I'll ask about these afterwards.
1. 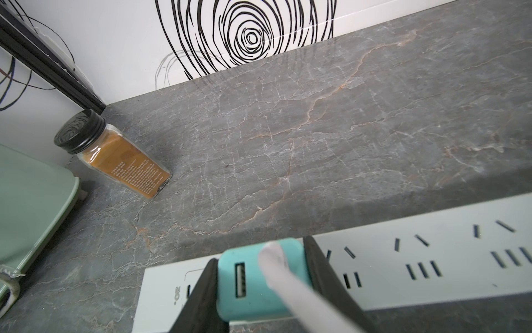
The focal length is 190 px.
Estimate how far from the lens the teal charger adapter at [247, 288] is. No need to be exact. approximately 7 cm
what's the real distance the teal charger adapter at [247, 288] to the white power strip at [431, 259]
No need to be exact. approximately 11 cm
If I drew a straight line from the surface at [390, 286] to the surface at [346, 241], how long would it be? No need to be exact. approximately 3 cm
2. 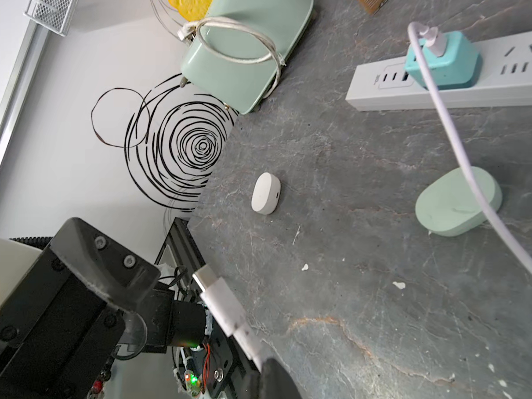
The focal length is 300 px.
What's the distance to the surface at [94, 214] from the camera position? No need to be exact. approximately 68 cm
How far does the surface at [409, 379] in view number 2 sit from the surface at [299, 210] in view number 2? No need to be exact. approximately 20 cm
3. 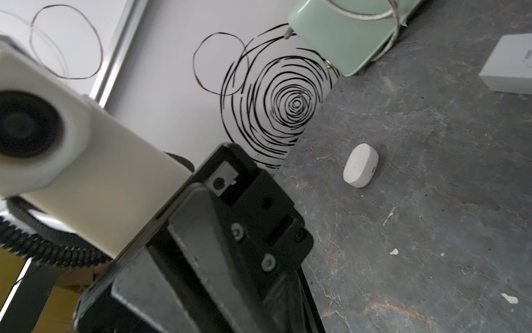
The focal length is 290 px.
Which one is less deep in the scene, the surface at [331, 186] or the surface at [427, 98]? the surface at [427, 98]
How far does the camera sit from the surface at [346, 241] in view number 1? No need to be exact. approximately 13 cm
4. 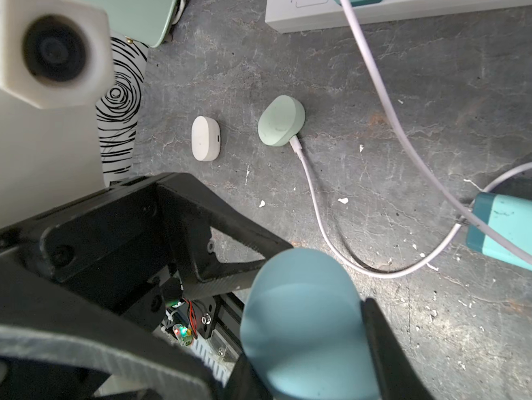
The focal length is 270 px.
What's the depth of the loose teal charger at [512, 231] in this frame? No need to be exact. approximately 17 cm
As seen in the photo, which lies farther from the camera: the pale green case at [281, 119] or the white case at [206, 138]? the white case
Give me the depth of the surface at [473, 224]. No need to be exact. approximately 19 cm
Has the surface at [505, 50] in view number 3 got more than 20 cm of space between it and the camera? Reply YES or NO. YES
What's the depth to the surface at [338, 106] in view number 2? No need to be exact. approximately 45 cm
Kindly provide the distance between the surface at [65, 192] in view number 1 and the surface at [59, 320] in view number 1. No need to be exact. approximately 15 cm
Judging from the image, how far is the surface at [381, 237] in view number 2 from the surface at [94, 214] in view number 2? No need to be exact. approximately 64 cm
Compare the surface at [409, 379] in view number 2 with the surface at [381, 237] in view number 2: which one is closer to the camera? the surface at [409, 379] in view number 2
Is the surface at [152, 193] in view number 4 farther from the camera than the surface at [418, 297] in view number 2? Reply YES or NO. NO
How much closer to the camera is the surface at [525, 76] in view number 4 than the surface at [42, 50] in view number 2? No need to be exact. 33 cm
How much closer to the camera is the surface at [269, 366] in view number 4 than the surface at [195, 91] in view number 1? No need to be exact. 32 cm
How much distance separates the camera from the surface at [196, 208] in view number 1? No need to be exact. approximately 22 cm
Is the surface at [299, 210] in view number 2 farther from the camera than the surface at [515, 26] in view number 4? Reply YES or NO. YES
